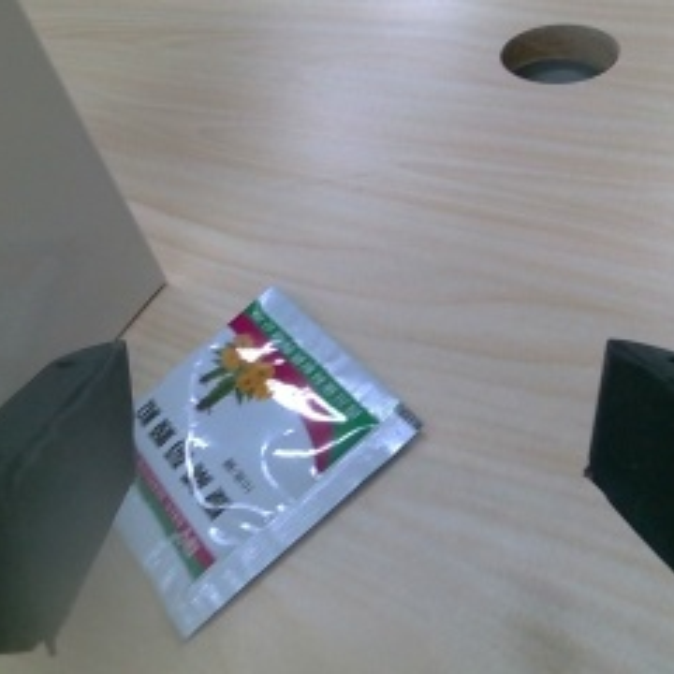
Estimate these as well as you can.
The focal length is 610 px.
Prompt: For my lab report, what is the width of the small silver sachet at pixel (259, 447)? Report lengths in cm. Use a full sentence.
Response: Side to side, the width of the small silver sachet at pixel (259, 447) is about 8.2 centimetres.

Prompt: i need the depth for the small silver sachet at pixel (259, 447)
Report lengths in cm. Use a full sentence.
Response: The camera sees the small silver sachet at pixel (259, 447) at a depth of 17.3 centimetres.

